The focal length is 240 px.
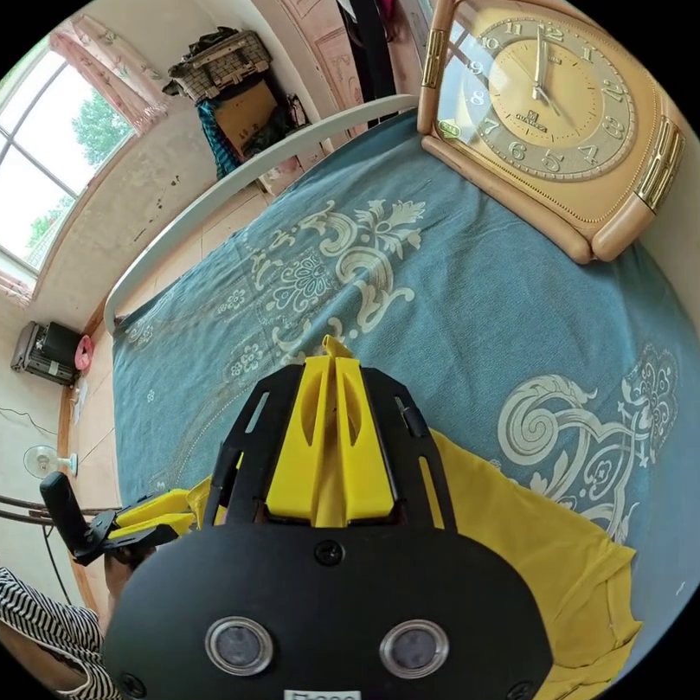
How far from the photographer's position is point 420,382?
0.23 meters

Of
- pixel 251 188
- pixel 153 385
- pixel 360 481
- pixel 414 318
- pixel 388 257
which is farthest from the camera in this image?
pixel 251 188

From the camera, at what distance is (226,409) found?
292 millimetres

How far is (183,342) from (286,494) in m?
0.42

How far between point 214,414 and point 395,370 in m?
0.25

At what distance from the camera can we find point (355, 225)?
33.7cm

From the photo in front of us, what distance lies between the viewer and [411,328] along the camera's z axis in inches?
10.15

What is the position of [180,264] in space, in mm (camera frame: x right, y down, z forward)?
(-1420, -755, 1690)

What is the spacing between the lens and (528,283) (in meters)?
0.23

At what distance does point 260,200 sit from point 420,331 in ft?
6.37

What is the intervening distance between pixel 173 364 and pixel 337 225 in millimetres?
365

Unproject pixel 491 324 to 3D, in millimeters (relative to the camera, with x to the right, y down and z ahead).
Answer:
(148, -29, 232)

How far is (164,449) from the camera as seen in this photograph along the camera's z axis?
302 mm

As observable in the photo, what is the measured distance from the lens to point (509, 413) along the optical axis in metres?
0.20

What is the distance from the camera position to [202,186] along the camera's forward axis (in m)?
1.88

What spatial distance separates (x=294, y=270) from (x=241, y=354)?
0.469 feet

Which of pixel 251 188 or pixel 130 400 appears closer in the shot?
pixel 130 400

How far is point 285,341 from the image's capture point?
11.87 inches

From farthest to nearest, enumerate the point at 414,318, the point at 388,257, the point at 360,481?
the point at 388,257, the point at 414,318, the point at 360,481

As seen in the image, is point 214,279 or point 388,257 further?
point 214,279

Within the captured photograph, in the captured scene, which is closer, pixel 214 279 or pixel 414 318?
pixel 414 318

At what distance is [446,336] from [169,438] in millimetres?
423

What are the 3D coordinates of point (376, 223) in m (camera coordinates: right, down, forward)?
(0.040, -0.182, 0.326)
